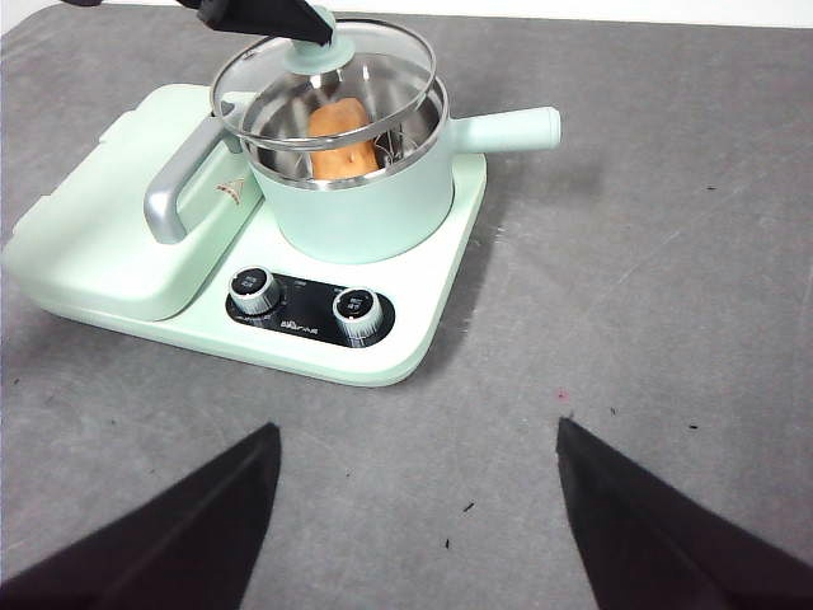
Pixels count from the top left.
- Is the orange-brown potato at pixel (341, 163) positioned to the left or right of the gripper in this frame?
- Pretty sure it's left.
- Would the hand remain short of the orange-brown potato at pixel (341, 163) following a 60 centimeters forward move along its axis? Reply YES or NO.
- NO
